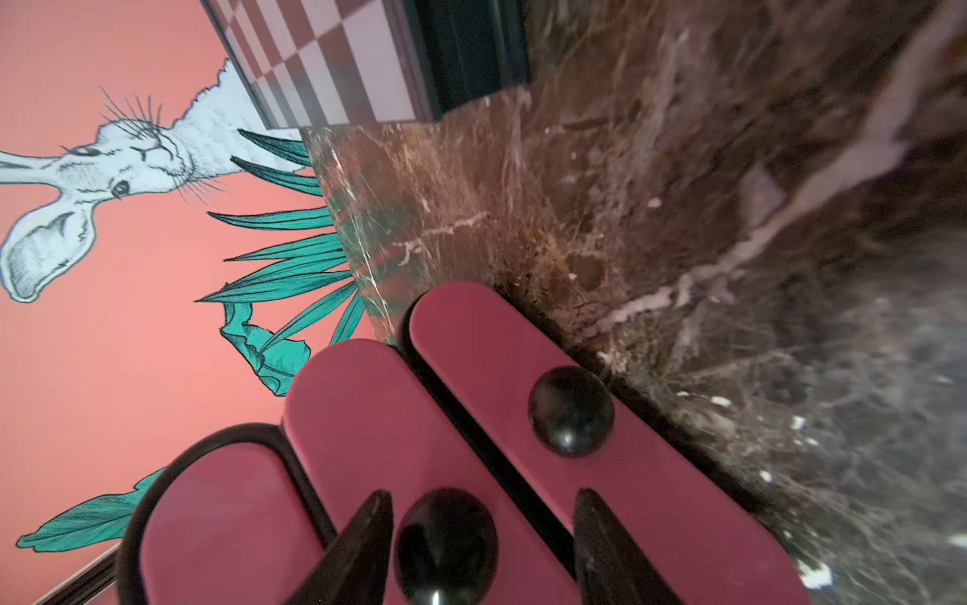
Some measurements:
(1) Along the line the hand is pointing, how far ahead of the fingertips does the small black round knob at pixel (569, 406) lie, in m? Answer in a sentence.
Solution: Along where the gripper points, the separation between its tips and the small black round knob at pixel (569, 406) is 0.028 m.
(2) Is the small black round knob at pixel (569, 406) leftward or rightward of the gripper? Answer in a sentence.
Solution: To grasp the small black round knob at pixel (569, 406), the jaws have to slide right.
